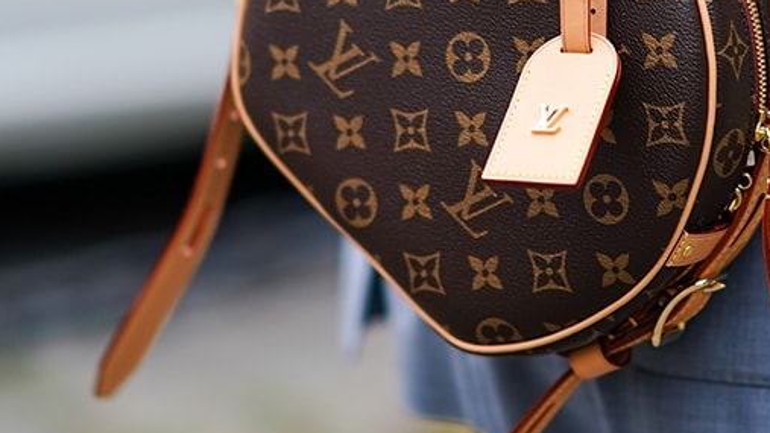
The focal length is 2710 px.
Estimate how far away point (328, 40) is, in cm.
117.9
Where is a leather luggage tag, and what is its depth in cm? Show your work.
Position in the image: (556, 114)
Endpoints: (515, 181), (602, 38)
Apparent size = sqrt((602 - 515)^2 + (181 - 38)^2) = 167 px
Actual size: about 6.7 cm
Depth = focal length * actual size / apparent size = 2710 * 6.7 / 167 = 108.7 cm
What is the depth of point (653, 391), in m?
1.193
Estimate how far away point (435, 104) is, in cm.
114.8
